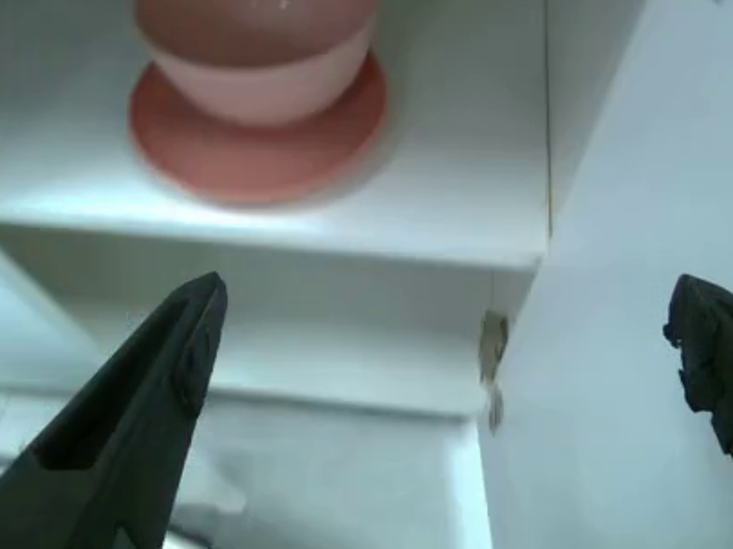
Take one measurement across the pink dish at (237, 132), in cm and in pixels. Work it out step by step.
Physical size ≈ 14.8 cm
Endpoints: (136, 137), (380, 127)
Apparent size = √((380 - 136)² + (137 - 127)²) = 244 px
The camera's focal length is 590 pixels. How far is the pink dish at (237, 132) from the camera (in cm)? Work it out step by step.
Depth = focal length · physical size / apparent size = 590 · 14.8 / 244 = 35.8 cm
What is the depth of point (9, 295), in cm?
45.0
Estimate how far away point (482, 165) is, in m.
0.353
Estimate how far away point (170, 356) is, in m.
0.098
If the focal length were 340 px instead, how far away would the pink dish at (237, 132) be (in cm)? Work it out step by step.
Depth = focal length · physical size / apparent size = 340 · 14.8 / 244 = 20.6 cm
